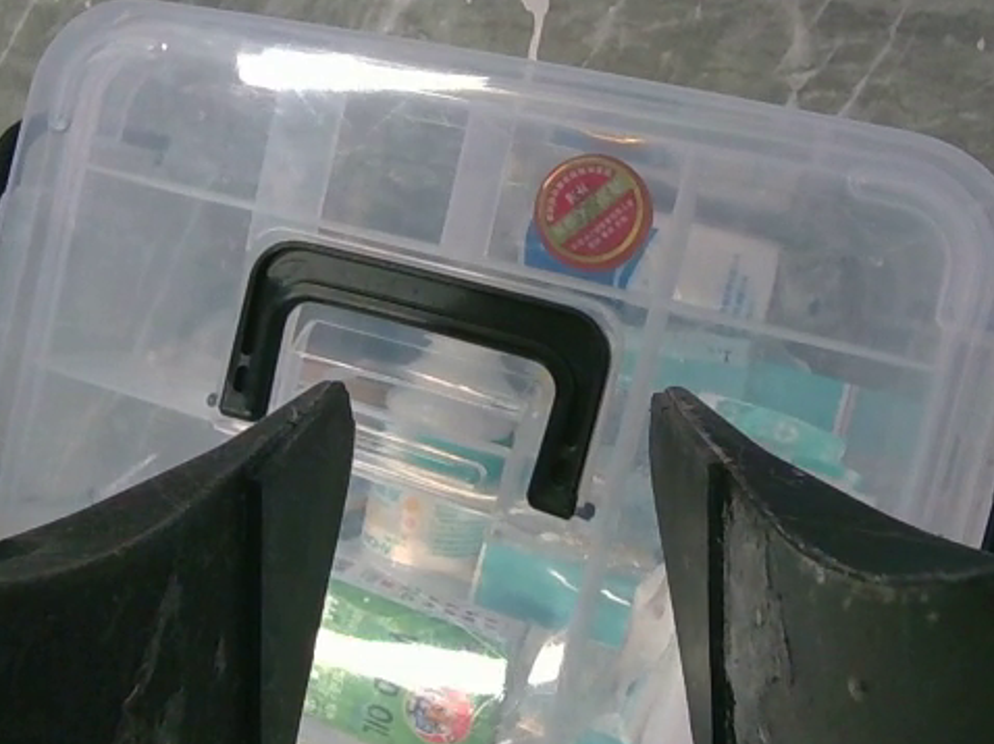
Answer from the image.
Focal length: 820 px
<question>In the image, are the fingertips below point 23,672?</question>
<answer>no</answer>
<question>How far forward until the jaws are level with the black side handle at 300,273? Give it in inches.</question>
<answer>1.3 in</answer>
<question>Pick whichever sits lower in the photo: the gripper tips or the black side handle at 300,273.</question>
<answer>the gripper tips</answer>
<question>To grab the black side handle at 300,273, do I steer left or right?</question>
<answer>left</answer>
